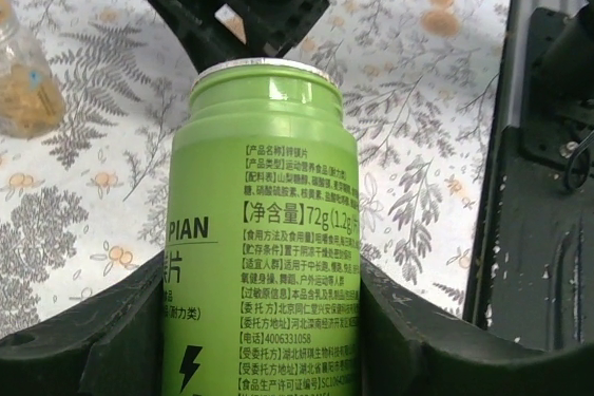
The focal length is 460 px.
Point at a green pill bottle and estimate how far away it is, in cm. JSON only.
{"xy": [261, 262], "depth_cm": 9.4}
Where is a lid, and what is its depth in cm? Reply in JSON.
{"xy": [251, 61], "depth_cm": 10.5}
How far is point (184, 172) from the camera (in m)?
0.104
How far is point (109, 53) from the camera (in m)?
0.394
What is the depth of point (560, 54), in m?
0.379
